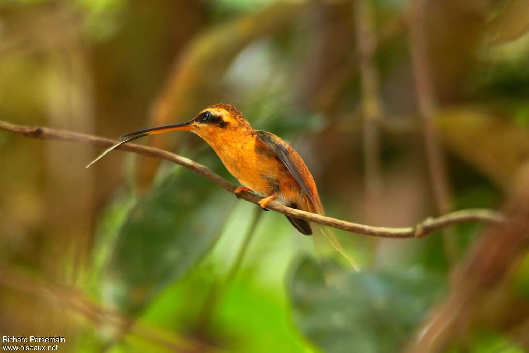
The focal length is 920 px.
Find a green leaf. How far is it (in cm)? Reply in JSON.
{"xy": [164, 238], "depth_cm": 41.0}
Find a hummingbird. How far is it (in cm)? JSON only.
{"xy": [251, 160], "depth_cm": 28.7}
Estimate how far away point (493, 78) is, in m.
0.557
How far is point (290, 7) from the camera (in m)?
0.524
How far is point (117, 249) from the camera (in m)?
0.392
